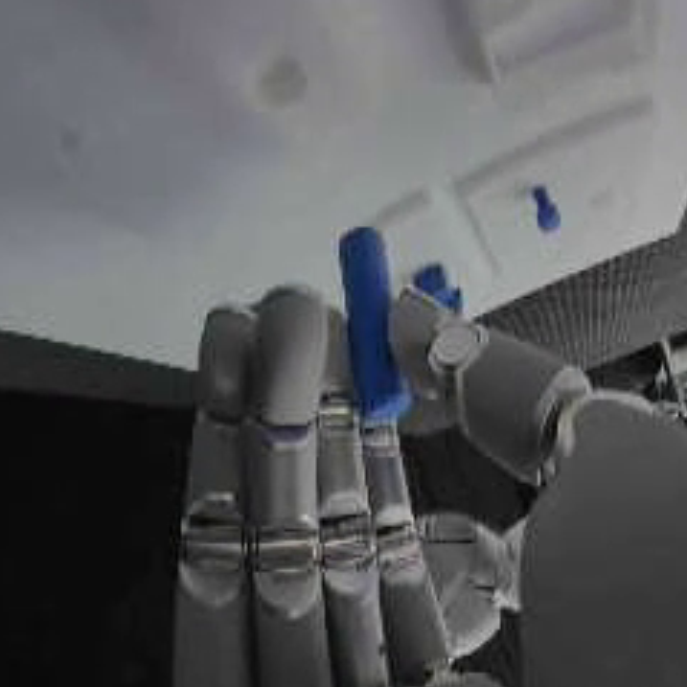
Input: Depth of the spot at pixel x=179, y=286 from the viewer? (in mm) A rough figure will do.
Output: 230 millimeters.
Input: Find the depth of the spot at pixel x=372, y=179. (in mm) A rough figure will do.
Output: 196 millimeters.
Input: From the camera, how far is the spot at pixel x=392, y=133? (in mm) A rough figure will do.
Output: 174 millimeters.
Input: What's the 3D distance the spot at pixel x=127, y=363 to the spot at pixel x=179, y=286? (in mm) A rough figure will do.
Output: 88 millimeters.
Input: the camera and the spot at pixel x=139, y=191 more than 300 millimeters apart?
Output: No.
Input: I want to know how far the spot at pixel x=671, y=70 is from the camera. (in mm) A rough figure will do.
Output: 133 millimeters.
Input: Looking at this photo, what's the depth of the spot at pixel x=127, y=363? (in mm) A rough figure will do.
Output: 278 millimeters.
